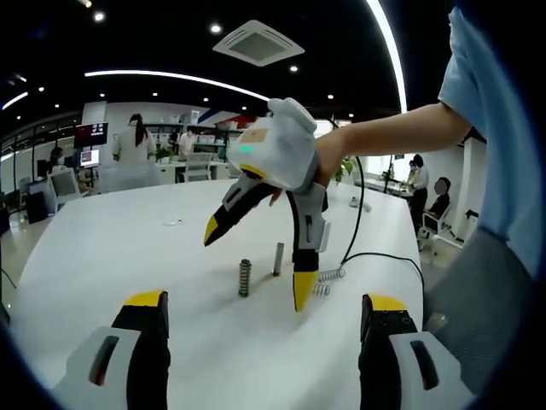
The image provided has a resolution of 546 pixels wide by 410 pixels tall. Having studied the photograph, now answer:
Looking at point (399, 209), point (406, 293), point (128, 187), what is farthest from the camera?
point (399, 209)

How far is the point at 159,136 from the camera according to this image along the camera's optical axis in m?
4.410

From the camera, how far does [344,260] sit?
34.3 centimetres

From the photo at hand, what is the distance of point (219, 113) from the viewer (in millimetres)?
5410

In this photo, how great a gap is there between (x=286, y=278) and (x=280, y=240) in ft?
0.465

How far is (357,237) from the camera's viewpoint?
0.475 meters

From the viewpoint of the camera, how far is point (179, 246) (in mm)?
339

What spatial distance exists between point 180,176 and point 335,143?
3.176 meters

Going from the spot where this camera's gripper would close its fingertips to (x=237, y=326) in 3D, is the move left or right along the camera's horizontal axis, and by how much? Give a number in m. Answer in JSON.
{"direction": "left", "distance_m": 0.040}

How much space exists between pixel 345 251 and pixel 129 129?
2.634 m

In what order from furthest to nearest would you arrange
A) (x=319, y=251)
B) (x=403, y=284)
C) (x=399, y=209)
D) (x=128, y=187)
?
(x=399, y=209) → (x=128, y=187) → (x=403, y=284) → (x=319, y=251)

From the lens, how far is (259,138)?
13.9 cm

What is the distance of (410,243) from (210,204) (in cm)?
71.8

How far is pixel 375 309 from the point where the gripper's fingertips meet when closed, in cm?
6.9

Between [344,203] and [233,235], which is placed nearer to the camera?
[233,235]

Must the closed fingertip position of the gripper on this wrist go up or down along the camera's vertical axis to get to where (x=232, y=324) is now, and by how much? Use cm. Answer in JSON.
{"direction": "down", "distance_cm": 7.6}

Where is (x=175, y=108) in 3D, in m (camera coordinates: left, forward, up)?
(2.944, 4.483, 3.272)

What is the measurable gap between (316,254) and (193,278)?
196 millimetres

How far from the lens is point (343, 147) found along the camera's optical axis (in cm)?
20.1

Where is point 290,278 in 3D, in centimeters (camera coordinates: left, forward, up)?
(-3.7, 28.6, -11.0)

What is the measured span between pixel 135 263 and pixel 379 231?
686 mm

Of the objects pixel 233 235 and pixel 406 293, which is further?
pixel 233 235

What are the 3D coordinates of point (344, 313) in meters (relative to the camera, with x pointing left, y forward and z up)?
(-0.107, 0.209, -0.142)

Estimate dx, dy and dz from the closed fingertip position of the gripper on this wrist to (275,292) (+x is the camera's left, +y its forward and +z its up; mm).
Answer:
(-7, 134, -61)

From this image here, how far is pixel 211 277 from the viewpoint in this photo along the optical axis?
26.5 centimetres

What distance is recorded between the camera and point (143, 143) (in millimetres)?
1839

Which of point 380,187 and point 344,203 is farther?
point 380,187
